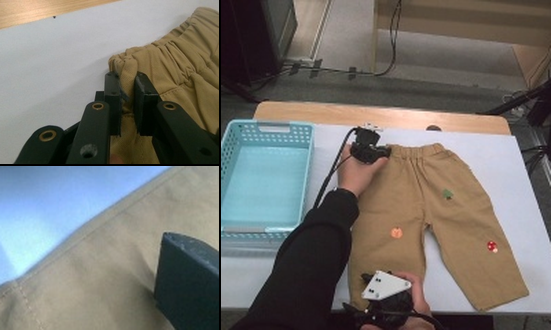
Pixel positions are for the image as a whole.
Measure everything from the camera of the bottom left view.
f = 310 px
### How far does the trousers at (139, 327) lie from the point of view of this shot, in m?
0.103 m

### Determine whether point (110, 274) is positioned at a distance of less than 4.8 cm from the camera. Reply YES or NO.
NO

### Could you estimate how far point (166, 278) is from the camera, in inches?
3.5 in

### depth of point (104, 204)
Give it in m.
0.128 m

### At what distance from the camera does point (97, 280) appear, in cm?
10.9 cm

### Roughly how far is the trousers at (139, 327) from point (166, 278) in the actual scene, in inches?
0.9 in

